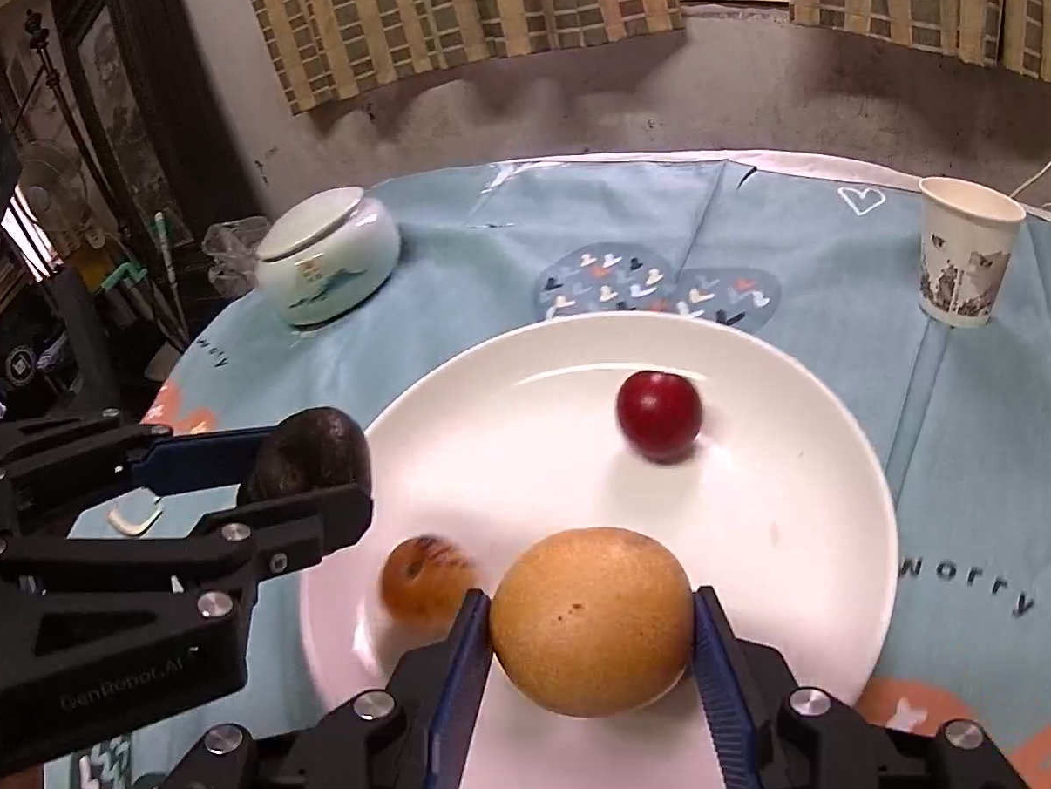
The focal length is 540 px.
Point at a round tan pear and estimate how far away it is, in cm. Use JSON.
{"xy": [593, 622], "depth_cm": 9.8}
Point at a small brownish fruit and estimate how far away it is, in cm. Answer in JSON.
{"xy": [425, 578], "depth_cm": 19.6}
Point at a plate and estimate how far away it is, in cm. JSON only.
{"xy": [820, 508], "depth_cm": 21.2}
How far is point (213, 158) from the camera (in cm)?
101.7
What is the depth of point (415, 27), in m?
0.729
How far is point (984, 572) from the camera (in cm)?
18.6
